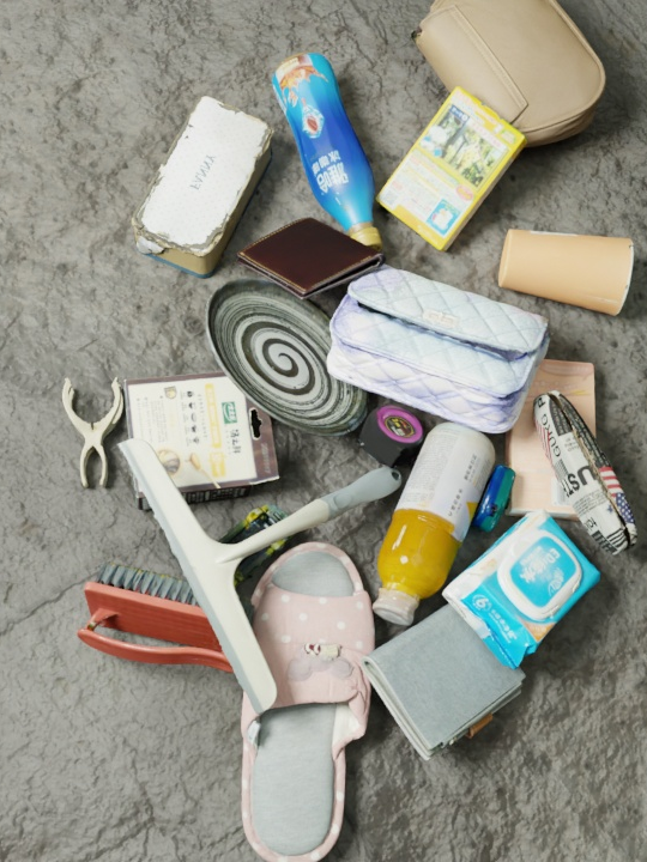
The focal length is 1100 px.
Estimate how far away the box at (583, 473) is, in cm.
100.7
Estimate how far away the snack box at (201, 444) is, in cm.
99.7
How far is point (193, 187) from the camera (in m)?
1.053
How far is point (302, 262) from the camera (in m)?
1.040
